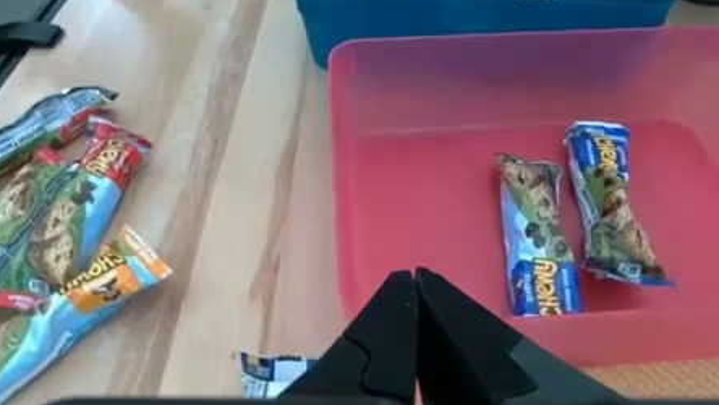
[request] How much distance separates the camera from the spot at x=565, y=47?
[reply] 0.314m
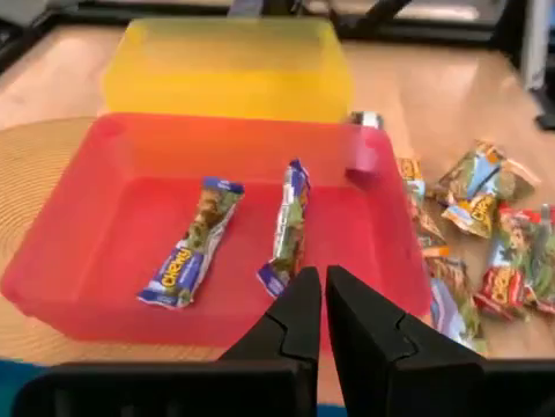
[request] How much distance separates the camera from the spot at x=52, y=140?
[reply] 0.414m
